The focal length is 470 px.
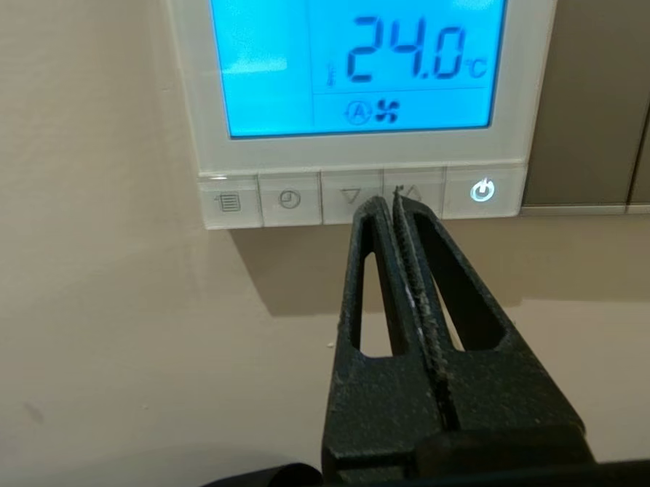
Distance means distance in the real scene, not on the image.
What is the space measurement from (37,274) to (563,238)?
16.8cm

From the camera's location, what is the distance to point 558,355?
17.0cm

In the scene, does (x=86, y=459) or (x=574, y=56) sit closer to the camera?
(x=574, y=56)

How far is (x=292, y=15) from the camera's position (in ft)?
0.324

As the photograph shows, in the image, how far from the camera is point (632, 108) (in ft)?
0.363

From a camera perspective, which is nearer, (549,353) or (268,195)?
(268,195)

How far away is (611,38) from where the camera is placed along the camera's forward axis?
4.08 inches

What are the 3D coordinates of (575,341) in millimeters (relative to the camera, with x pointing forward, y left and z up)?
(166, -89, -35)

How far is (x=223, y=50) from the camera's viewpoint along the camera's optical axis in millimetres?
102

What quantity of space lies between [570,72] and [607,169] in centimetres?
2.8

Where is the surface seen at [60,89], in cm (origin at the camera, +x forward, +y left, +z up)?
(12.4, 7.0, 4.1)

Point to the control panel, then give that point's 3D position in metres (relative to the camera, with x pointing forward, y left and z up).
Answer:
[362,84], at (0.106, -0.008, 0.036)

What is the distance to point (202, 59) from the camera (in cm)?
10.2

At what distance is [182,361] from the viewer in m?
0.171

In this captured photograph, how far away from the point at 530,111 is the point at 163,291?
12.1 centimetres

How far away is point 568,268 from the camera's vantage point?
0.151m

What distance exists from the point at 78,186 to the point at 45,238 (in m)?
0.023

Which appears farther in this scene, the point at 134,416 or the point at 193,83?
the point at 134,416
